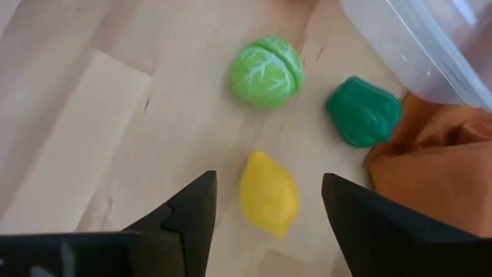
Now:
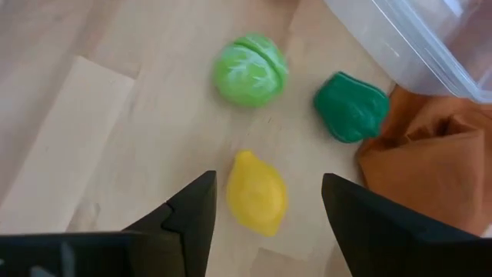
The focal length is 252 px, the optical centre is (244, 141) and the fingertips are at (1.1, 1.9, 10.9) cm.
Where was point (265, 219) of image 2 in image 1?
[276, 220]
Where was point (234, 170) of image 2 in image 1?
[247, 170]
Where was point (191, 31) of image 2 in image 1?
[208, 30]
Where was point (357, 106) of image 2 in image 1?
[371, 111]
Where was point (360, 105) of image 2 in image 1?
[373, 110]
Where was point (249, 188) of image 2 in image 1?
[261, 189]
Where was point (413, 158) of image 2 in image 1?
[422, 165]
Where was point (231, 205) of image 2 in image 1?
[243, 205]
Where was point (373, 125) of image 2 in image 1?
[386, 130]
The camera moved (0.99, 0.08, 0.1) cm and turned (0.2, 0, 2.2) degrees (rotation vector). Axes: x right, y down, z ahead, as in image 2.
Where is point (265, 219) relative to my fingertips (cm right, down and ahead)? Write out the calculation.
In image 1: (276, 220)
Lens distortion: small
Without the rotation = (276, 220) rotated by (-0.2, 0, -2.2) degrees = (279, 220)
Disparity in x = 279 - 265 = 14 px
Pixels from centre = 279 - 244 = 35 px
Depth = (focal length · move right - pixels from centre · move ahead) / disparity = (252 · 0.99 - 35 · 0.1) / 14 = (249.48 - 3.5) / 14 = 245.98 / 14 = 17.6 cm
Right of the camera = (x - centre x) · depth / focal length = (265 - 244) · 17.6 / 252 = 1.5 cm
Down from the camera = (y - centre y) · depth / focal length = (219 - 141) · 17.6 / 252 = 5.4 cm
Offset = (right, down, depth) - fingertips = (1.5, 5.4, 17.6) - (1.1, 1.9, 10.9) = (0.4, 3.5, 6.7) cm
Would closing now pinch that exact spot? no
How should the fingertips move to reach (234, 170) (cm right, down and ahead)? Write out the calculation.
In image 1: (247, 170)
Lens distortion: small
Without the rotation = (247, 170) rotated by (-0.2, 0, -2.2) degrees = (248, 171)
Disparity in x = 248 - 234 = 14 px
Pixels from centre = 248 - 244 = 4 px
Depth = (focal length · move right - pixels from centre · move ahead) / disparity = (252 · 0.99 - 4 · 0.1) / 14 = (249.48 - 0.4) / 14 = 249.08 / 14 = 17.8 cm
Right of the camera = (x - centre x) · depth / focal length = (234 - 244) · 17.8 / 252 = -0.7 cm
Down from the camera = (y - centre y) · depth / focal length = (170 - 141) · 17.8 / 252 = 2.0 cm
Offset = (right, down, depth) - fingertips = (-0.7, 2.0, 17.8) - (1.1, 1.9, 10.9) = (-1.8, 0.1, 6.9) cm
Would closing now pinch that exact spot? no
